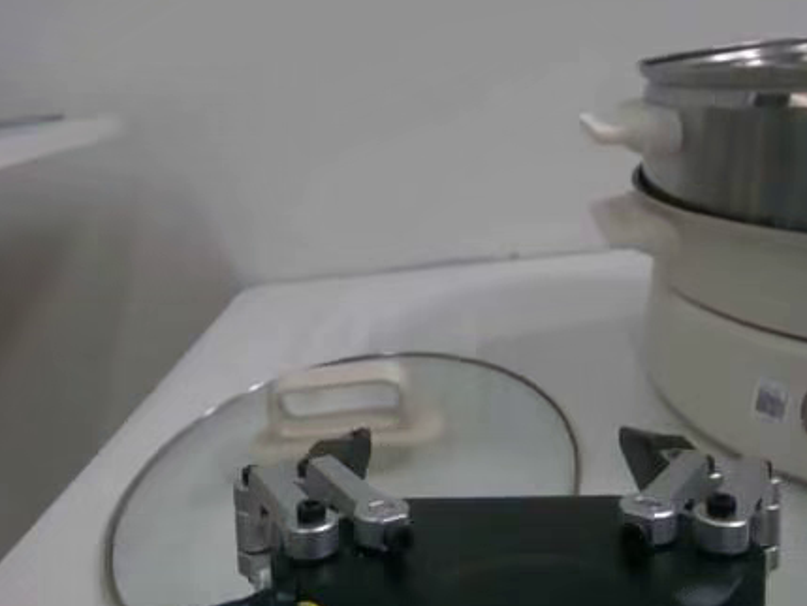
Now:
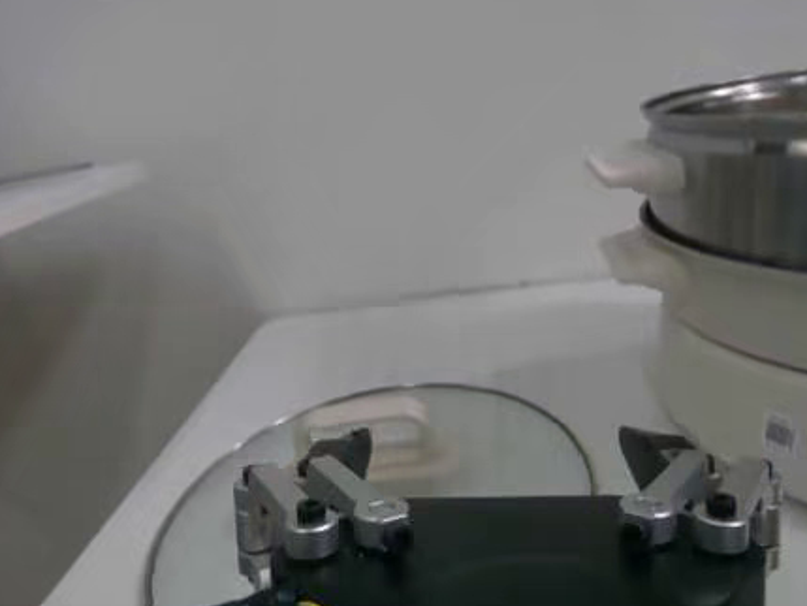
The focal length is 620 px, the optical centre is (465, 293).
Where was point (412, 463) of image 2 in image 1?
[391, 429]
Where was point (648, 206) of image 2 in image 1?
[641, 170]
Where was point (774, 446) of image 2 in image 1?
[763, 418]
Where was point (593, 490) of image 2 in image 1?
[579, 467]
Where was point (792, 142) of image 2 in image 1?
[794, 94]
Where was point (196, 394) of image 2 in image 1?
[171, 363]
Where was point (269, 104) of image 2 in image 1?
[250, 62]
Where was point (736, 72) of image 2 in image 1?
[733, 40]
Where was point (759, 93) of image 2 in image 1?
[760, 59]
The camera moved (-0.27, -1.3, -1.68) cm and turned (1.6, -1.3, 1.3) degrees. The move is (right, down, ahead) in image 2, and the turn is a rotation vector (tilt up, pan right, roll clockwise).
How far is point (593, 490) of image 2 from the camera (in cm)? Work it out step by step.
Same point in image 1: (579, 467)
Lens distortion: small
Corrected for the turn = (579, 467) rotated by (-1.6, 1.3, -1.3) degrees = (599, 484)
Disparity in x = 599 − 593 = 6 px, too small to triangulate
Depth by eye ≈ 38.6 cm
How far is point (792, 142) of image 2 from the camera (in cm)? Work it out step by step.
Same point in image 1: (794, 94)
Lens distortion: small
Corrected for the turn = (794, 94) rotated by (-1.6, 1.3, -1.3) degrees = (805, 103)
Disparity in y = 103 − 142 = -39 px
Pixels from centre = 103 − 293 = -190 px
Depth = (focal length × move down − pixels from centre × move ahead) ÷ disparity = (620 × (-1.3) − (-190) × (-1.68)) ÷ (-39) = (-806 − 319.2) ÷ (-39) = -1125.2 ÷ (-39) = 28.9 cm
